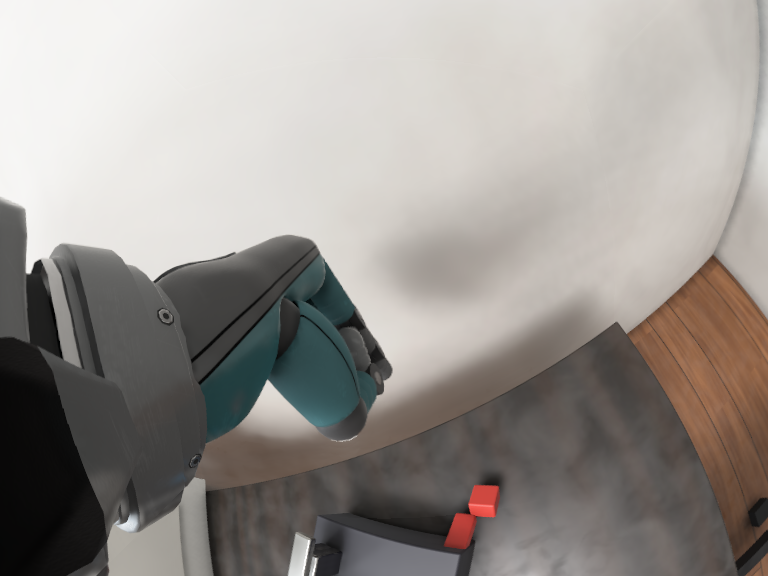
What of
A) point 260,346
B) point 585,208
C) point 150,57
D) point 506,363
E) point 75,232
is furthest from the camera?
point 506,363

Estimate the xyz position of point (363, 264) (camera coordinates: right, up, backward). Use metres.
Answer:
(-0.021, 0.024, -0.301)

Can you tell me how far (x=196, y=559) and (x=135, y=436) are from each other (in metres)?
0.518

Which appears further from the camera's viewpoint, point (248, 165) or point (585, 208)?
point (585, 208)

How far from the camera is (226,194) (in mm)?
211

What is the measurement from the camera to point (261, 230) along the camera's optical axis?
0.800ft

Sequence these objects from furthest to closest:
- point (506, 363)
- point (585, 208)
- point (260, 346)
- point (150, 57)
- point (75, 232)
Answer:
point (506, 363)
point (585, 208)
point (75, 232)
point (150, 57)
point (260, 346)

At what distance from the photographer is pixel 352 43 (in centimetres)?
15.5

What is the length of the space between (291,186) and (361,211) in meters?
0.067

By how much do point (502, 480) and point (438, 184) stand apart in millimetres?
274

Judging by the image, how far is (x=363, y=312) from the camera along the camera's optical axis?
1.155ft

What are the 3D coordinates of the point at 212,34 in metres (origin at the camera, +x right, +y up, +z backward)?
(-0.117, 0.173, -0.122)

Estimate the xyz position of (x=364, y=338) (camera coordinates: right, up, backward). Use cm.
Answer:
(-1.1, -2.8, -16.0)

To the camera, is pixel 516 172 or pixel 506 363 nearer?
pixel 516 172

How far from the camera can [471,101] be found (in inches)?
8.01

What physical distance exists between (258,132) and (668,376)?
119.6 centimetres

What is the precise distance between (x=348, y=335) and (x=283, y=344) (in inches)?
2.32

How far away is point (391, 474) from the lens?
10.13 inches

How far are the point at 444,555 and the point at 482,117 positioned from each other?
1.165 feet

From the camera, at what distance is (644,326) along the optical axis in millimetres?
748

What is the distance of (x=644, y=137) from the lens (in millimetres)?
250

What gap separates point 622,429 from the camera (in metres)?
0.171

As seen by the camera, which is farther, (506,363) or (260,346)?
(506,363)
